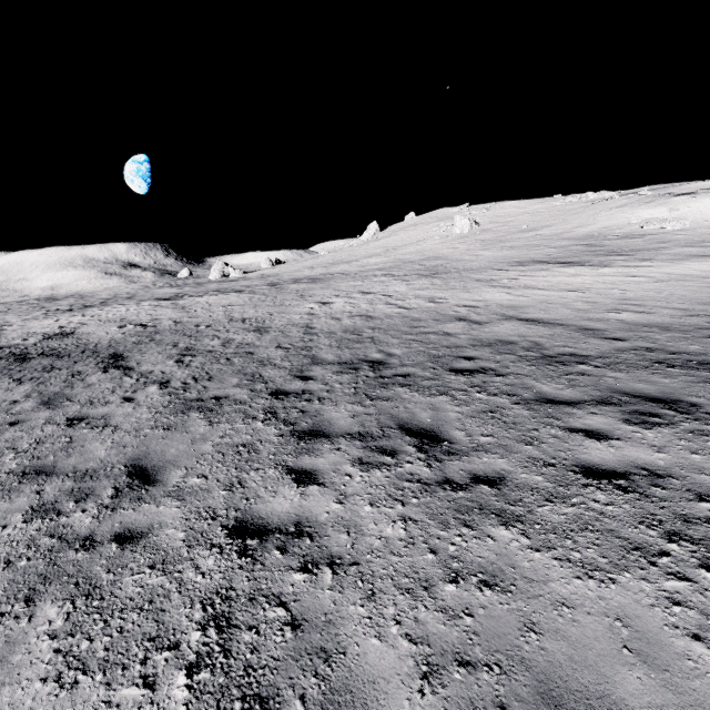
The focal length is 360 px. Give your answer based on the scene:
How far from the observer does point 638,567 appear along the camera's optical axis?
2.99 metres

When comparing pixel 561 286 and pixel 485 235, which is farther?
pixel 485 235

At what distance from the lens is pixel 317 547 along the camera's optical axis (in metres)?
3.50

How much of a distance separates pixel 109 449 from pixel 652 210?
4150 cm

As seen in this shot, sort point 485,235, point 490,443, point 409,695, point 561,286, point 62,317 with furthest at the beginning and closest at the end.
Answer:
1. point 485,235
2. point 62,317
3. point 561,286
4. point 490,443
5. point 409,695

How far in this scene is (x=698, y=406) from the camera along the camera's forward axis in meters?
5.61

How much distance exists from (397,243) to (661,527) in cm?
5247

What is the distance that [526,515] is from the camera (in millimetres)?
3678

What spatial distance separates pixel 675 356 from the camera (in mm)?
7883

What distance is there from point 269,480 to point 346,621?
2.21m

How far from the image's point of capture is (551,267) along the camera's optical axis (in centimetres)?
2198

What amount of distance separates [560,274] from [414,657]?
2169cm

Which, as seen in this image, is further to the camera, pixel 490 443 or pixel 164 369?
pixel 164 369

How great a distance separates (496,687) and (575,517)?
193cm

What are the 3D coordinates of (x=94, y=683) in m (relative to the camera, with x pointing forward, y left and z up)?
(2.48, 1.82, -2.30)

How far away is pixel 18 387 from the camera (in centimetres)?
998

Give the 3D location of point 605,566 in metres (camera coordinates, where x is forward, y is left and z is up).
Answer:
(3.03, -2.14, -1.80)

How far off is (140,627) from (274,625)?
1.10 meters

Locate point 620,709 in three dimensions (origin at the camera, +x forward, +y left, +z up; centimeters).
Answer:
(211, -158, -210)

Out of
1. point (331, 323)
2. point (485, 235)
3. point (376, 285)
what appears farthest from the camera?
point (485, 235)

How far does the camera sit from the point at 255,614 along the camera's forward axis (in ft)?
9.46

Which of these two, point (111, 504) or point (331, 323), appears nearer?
point (111, 504)

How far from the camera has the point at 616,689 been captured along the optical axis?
7.23ft
